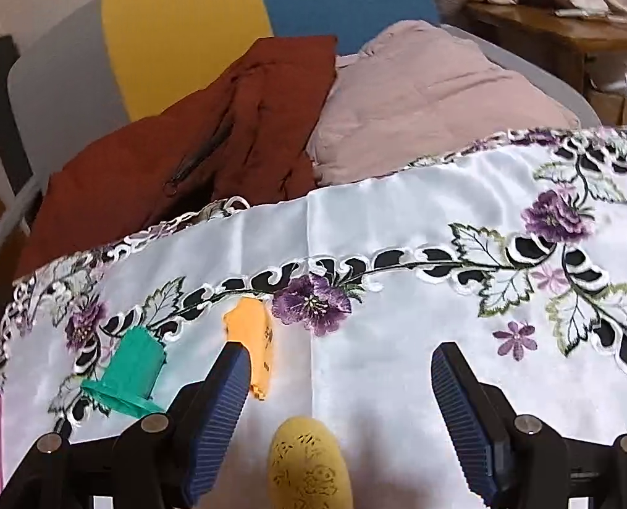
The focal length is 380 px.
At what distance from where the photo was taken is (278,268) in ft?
0.996

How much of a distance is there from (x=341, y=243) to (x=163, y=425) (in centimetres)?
24.2

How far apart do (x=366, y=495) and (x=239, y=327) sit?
13.2 centimetres

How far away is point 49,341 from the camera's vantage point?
0.315 meters

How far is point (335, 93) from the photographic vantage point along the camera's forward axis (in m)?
0.555

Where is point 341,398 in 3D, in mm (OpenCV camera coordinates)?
(16, 85, 213)

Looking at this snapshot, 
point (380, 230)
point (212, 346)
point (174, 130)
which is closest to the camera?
point (212, 346)

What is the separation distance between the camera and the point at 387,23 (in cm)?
69.8

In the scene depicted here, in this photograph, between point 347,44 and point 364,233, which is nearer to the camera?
point 364,233

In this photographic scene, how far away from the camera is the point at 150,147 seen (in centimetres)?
62.9

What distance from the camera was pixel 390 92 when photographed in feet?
1.580

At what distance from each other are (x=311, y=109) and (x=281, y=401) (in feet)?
1.426

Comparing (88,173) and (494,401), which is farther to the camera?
(88,173)

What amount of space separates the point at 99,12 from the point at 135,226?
1.928 feet

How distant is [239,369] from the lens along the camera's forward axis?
107 mm

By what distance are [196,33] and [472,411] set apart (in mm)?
845

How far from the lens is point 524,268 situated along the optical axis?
9.44 inches

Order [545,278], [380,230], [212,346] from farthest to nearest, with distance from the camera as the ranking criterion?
[380,230], [212,346], [545,278]

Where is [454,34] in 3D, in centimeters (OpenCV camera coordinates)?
(30.0, -48.1, 68.6)

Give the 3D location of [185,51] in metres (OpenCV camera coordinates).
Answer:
(-0.284, -0.434, 0.704)

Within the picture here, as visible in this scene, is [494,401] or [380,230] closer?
[494,401]

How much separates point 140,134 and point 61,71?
0.366m

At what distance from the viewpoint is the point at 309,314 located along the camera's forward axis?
0.865 ft
